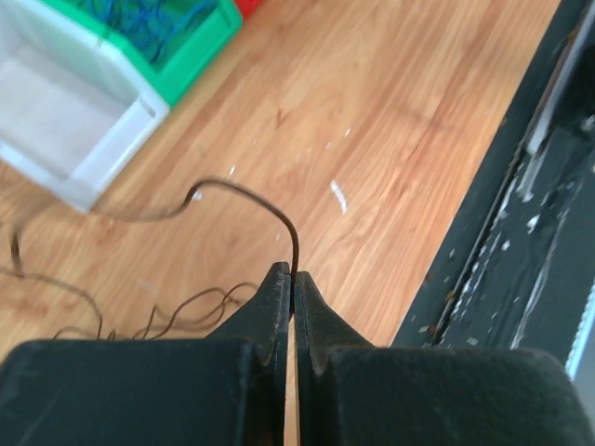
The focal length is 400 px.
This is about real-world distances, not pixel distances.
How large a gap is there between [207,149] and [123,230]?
0.360 feet

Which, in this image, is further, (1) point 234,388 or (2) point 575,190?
(2) point 575,190

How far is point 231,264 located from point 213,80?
192mm

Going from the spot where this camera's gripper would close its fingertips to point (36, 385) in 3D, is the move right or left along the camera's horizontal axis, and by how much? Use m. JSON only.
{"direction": "left", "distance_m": 0.019}

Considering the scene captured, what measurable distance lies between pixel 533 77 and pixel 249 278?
0.41 meters

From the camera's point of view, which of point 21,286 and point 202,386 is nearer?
point 202,386

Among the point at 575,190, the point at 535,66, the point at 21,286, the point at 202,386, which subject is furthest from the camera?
the point at 535,66

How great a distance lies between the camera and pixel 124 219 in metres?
0.36

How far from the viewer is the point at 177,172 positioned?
38.0cm

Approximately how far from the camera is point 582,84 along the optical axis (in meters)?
0.47

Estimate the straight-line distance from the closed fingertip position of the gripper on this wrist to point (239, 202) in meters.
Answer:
0.24

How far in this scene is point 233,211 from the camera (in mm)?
377

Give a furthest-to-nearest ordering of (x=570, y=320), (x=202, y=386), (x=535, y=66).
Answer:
(x=535, y=66) > (x=570, y=320) > (x=202, y=386)

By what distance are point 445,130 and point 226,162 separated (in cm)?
23.6

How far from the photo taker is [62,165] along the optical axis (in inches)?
14.32

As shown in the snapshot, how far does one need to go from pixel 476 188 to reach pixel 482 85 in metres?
0.13

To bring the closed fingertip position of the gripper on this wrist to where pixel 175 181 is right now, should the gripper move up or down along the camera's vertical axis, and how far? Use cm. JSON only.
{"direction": "up", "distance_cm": 5.9}

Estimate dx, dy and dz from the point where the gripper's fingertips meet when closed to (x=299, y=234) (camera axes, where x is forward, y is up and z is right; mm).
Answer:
(230, 9, 4)

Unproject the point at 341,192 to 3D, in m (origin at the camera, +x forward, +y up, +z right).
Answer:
(0.397, 0.030, 0.043)

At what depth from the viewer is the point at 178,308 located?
1.138 ft

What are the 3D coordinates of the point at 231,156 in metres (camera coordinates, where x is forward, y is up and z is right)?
(0.392, 0.065, -0.065)

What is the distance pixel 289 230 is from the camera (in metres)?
0.38

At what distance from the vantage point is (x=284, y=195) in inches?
15.28

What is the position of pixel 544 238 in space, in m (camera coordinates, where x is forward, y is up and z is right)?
(0.412, -0.016, 0.254)

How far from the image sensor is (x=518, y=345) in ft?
1.23

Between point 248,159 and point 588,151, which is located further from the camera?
point 588,151

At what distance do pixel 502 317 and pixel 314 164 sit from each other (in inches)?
9.20
